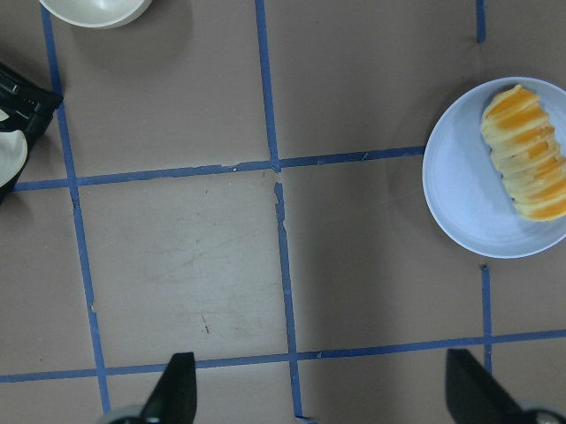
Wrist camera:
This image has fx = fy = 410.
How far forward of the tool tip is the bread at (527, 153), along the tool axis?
28.2 centimetres along the approach axis.

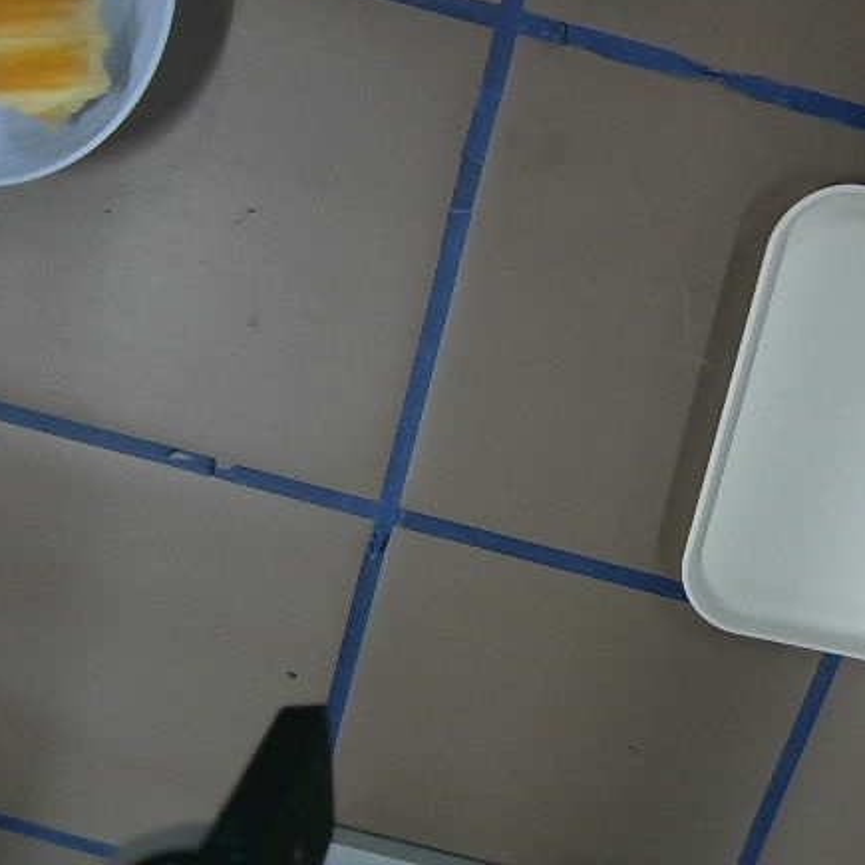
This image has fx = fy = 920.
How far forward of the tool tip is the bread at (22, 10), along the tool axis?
22.4 centimetres along the approach axis.

